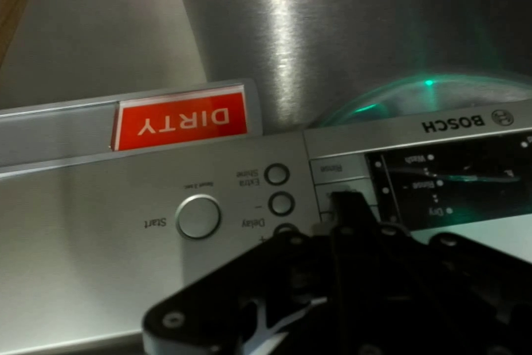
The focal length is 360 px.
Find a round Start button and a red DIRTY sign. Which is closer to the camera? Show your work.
Round Start button: at (198, 217), depth ~ 17.8 cm
Red DIRTY sign: at (182, 121), depth ~ 21.8 cm
Compare the depths: 17.8 < 21.8
Answer: round Start button
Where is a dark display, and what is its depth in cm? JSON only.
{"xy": [484, 177], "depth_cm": 18.5}
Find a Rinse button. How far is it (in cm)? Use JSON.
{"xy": [339, 168], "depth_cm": 18.7}
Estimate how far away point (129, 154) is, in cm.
20.1
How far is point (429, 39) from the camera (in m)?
0.263
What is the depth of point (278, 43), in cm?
26.4
